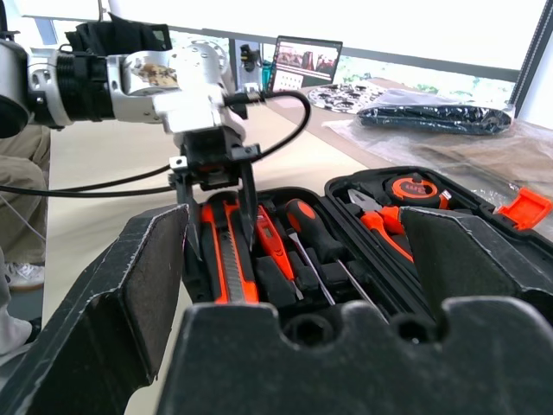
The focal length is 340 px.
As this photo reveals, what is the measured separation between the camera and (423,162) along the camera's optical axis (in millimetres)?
469

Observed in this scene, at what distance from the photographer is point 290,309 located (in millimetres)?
233

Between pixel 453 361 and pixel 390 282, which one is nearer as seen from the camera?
pixel 453 361

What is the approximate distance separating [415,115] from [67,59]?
18.81 inches

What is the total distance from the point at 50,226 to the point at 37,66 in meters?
0.163

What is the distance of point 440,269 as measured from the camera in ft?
0.268

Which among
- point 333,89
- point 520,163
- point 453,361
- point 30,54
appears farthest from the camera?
point 333,89

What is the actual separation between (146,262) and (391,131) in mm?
559

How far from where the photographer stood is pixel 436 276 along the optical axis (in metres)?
0.083

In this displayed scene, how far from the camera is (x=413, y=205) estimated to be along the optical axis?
1.099ft

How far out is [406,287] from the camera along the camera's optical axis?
0.244 metres

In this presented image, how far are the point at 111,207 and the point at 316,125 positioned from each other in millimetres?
365

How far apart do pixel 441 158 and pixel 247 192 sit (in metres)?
0.313

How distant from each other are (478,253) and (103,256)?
7.3 centimetres

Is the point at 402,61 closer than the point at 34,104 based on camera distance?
No

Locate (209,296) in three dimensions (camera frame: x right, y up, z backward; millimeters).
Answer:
(-44, -63, -232)

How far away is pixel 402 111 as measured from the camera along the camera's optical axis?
554 millimetres

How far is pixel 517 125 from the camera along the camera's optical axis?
1.708ft

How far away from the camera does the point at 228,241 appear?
0.267 meters

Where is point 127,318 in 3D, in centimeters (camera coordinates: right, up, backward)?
(-2.6, -2.0, -6.0)

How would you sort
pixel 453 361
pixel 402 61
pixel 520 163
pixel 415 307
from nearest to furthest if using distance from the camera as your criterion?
pixel 453 361
pixel 415 307
pixel 520 163
pixel 402 61

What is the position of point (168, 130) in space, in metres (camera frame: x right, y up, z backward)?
(-0.071, 0.049, -0.230)

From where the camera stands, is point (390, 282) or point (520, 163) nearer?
point (390, 282)
